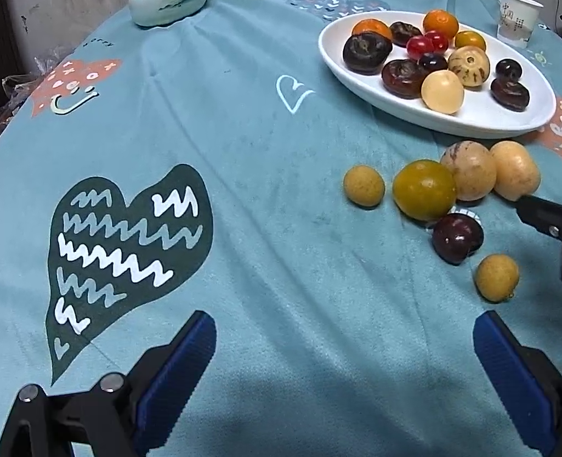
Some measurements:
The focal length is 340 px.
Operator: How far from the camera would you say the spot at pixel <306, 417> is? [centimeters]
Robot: I'd estimate 14.3 cm.
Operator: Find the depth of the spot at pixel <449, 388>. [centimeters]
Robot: 14.1 cm from the camera.
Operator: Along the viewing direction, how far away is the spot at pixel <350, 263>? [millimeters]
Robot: It's about 189 mm away.
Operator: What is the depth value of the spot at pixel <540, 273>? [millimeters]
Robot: Roughly 171 mm from the viewpoint.
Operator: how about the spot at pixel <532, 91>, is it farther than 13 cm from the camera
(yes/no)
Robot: yes
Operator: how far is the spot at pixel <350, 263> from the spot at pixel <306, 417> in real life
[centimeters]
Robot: I'd say 9.0 cm.
